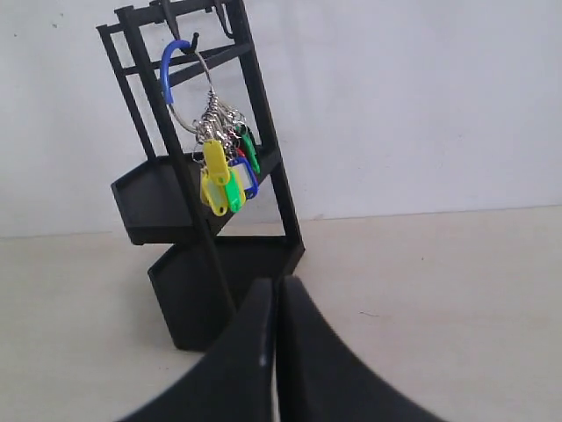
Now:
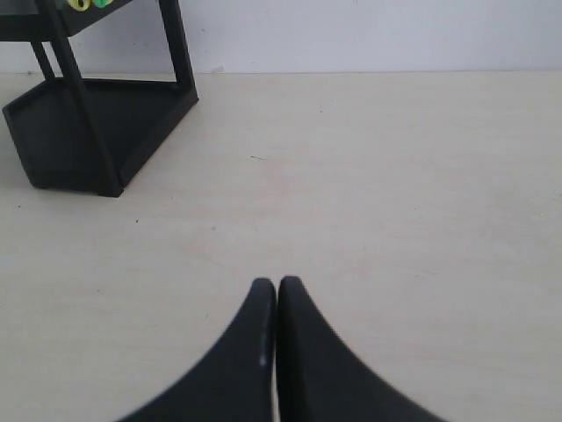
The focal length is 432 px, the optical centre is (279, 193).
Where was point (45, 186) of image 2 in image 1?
[186, 348]
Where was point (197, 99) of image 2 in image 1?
[303, 250]
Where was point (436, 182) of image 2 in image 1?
[554, 341]
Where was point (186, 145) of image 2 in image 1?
hidden
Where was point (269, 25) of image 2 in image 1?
[363, 179]
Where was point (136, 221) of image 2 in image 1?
hidden
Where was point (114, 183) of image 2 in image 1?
hidden
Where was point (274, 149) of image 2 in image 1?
[381, 303]
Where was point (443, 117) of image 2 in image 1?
[550, 261]
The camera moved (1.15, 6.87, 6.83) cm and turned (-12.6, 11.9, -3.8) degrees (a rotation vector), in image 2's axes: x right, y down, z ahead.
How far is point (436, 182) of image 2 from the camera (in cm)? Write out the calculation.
In image 1: (554, 341)
Lens distortion: small
With the camera's turn undone = (554, 341) rotated by (12.6, -11.9, 3.8) degrees = (426, 244)
Parallax in y = 244 - 182 = 62 px
Pixels from centre = 244 - 193 = 51 px
Depth = (focal length * move down - pixels from centre * move ahead) / parallax = (432 * 6.87 - 51 * 6.83) / 62 = (2967.84 - 348.33) / 62 = 2619.51 / 62 = 42.3 cm
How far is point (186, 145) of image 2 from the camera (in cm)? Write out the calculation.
In image 1: hidden, so can't triangulate
Depth ≈ 52.3 cm
